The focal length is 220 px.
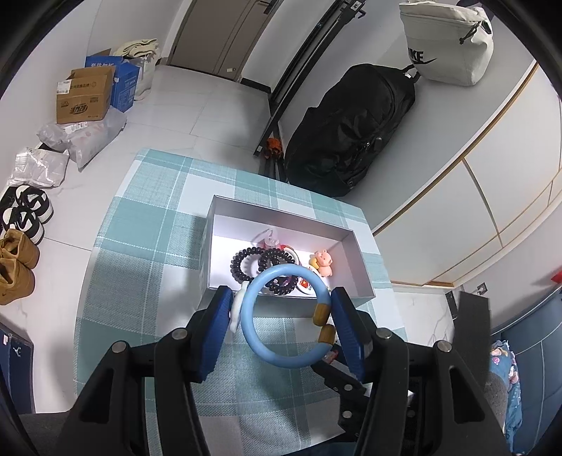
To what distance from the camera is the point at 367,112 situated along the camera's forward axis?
39.8 centimetres

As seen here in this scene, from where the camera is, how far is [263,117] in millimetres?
1535

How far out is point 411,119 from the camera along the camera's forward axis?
422mm

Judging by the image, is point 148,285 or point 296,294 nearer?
point 148,285

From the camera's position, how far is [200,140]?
101.7 centimetres

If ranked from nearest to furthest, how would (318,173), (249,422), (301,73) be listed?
(249,422)
(318,173)
(301,73)

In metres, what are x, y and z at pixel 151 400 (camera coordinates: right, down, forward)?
(-0.107, 0.133, 0.117)

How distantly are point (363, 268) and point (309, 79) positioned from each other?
48.76 inches

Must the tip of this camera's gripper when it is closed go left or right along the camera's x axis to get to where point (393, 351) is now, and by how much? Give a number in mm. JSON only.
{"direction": "right", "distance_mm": 41}

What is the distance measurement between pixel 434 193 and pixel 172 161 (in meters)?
0.549

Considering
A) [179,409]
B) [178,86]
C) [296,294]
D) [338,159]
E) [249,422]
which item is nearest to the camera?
[179,409]

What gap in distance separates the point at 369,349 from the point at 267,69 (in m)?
2.536

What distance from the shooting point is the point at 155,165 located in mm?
256

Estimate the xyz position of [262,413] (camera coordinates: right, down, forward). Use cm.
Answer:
(-1.6, 16.3, 15.3)

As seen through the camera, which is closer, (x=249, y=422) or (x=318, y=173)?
(x=249, y=422)

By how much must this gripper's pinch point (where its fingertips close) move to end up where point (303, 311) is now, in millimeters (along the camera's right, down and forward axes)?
(24, 39, 82)

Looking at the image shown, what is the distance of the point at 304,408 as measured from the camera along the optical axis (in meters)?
0.171

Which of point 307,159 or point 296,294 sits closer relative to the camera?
point 296,294

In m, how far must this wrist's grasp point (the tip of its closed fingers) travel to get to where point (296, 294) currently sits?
0.125

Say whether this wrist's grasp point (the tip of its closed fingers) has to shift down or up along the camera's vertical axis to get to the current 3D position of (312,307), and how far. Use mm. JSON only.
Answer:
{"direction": "down", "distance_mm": 33}

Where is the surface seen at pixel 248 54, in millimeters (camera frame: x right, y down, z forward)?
(-325, -1909, 1614)

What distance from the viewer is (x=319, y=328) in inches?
9.41

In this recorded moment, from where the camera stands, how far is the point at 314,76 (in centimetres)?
95.8

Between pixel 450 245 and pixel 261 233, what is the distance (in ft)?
2.670

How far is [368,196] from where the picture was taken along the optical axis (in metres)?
0.551

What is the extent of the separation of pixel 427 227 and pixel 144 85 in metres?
1.696

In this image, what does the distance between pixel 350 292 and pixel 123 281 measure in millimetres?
255
